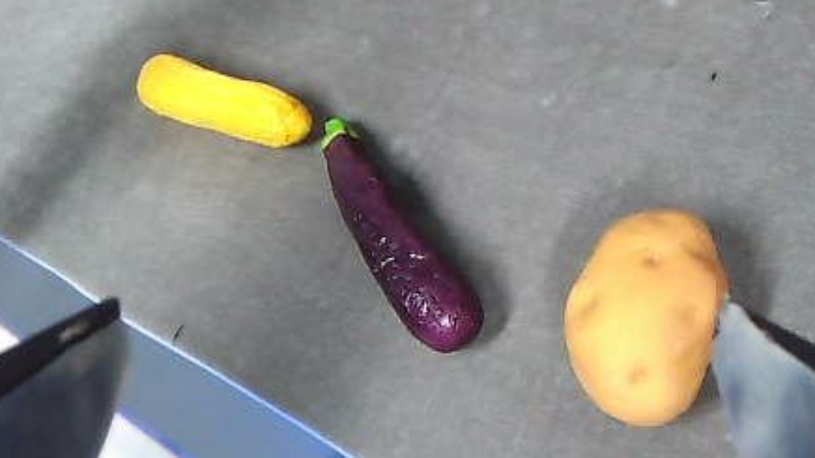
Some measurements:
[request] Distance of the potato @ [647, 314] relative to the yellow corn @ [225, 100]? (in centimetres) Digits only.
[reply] 29.2
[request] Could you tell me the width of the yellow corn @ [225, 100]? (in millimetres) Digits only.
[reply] 35
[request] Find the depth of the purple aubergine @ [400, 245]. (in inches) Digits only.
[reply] 16.6
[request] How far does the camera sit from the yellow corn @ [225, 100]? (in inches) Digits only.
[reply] 20.3
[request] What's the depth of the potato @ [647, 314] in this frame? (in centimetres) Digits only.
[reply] 34.3
